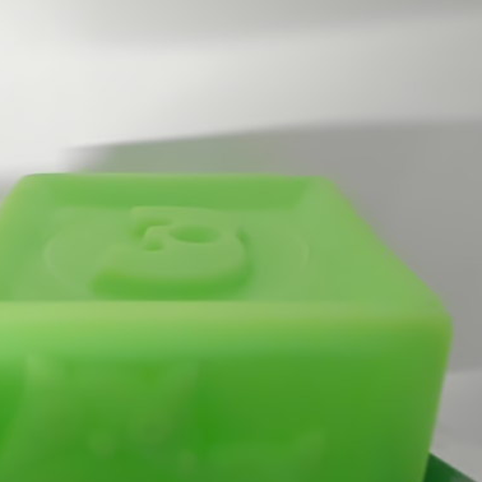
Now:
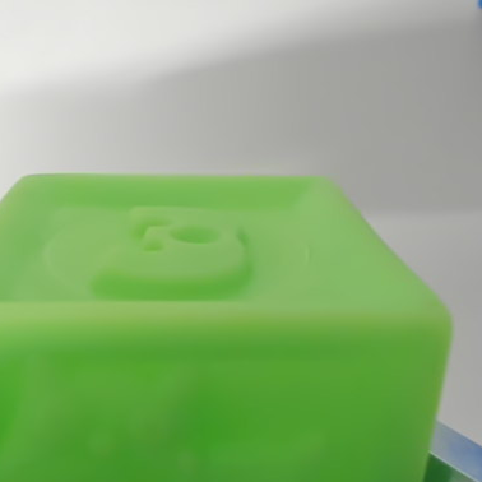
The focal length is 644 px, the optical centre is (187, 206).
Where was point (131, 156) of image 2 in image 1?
[388, 86]
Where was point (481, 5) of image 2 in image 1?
out of view
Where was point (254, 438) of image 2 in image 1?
moved
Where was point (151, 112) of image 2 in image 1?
[437, 15]
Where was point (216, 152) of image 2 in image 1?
out of view
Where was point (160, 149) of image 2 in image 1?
[437, 81]
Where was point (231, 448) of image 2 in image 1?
moved
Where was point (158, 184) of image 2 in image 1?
moved
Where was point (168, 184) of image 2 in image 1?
moved
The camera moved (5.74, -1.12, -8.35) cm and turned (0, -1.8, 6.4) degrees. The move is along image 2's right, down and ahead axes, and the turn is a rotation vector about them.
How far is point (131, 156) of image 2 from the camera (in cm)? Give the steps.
Same point in image 1: (388, 86)
Lens distortion: small
Without the rotation = (388, 86) rotated by (0, 1.8, -6.4) degrees = (396, 62)
Parallax in x = 396 - 131 = 265 px
Pixels from centre = 396 - 187 = 209 px
Depth = (focal length * move right - pixels from centre * move ahead) / parallax = (644 * 5.74 - 209 * (-8.35)) / 265 = (3696.56 - (-1745.15)) / 265 = 5441.71 / 265 = 20.5 cm
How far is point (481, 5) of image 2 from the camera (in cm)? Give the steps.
Same point in image 1: out of view, so can't triangulate
Depth by eye ≈ 19.1 cm
